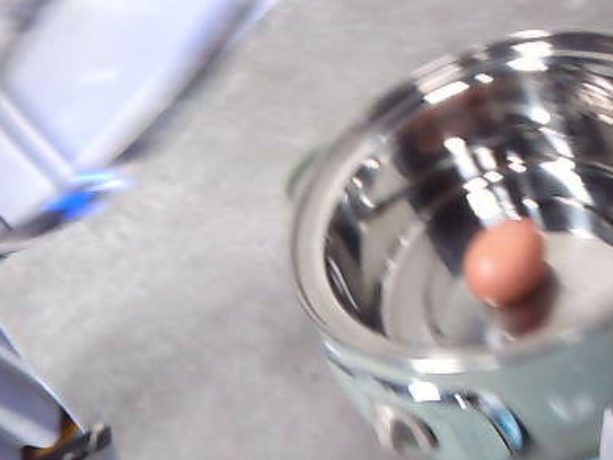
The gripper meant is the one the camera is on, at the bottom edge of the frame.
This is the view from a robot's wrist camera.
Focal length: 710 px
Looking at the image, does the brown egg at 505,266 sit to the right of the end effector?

yep

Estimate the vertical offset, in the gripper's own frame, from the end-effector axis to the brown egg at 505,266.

Move the gripper 2.1 in down.

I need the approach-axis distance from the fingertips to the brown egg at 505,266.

10.8 in in the pointing direction.

